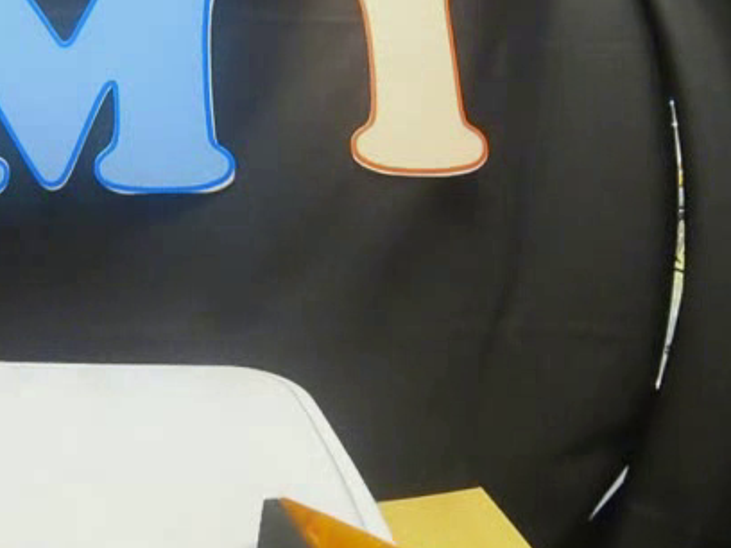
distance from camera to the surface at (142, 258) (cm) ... 52.2
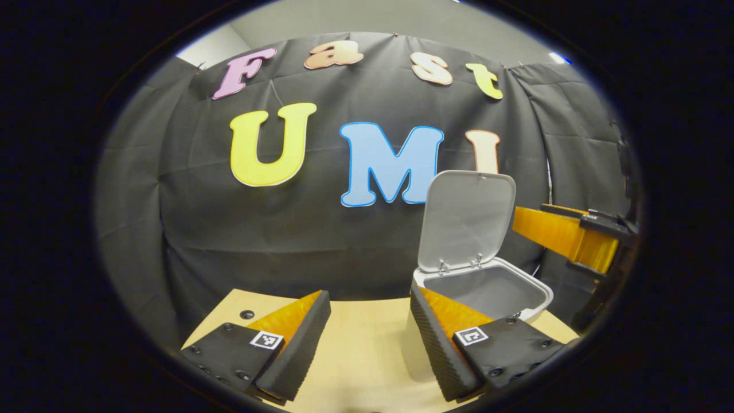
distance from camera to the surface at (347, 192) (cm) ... 61.3
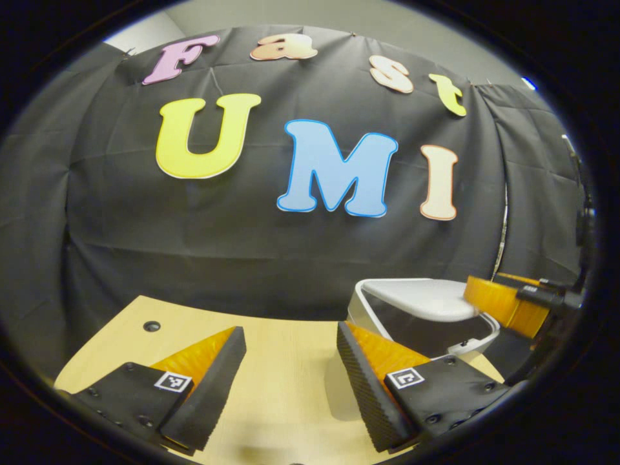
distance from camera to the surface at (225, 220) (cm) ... 59.6
